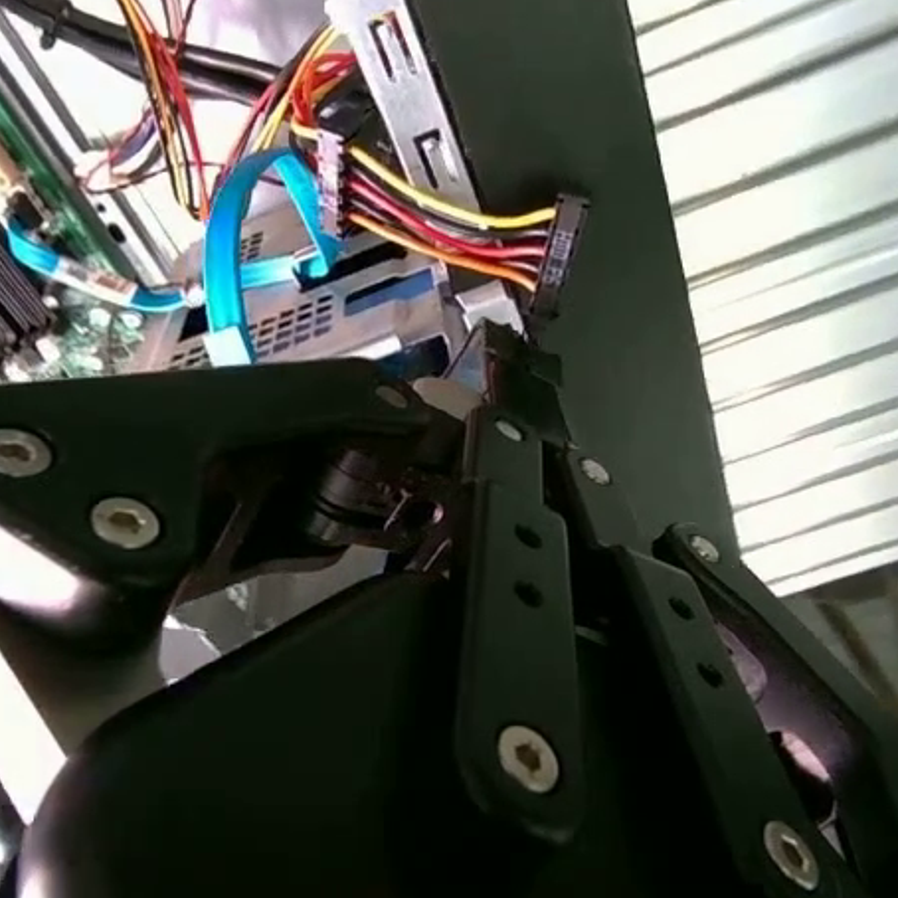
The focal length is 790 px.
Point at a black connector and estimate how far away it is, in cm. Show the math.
Pixel: (572, 208)
Opposite edges: (541, 321), (575, 197)
Size in the image = sqrt((575 - 541)**2 + (321 - 197)**2) = 129 px
True size ~ 2.4 cm
Distance from the camera = focal length * true size / size in the image = 790 * 2.4 / 129 = 14.7 cm
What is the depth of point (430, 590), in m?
0.090
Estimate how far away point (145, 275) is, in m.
0.330
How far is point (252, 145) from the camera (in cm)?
23.9
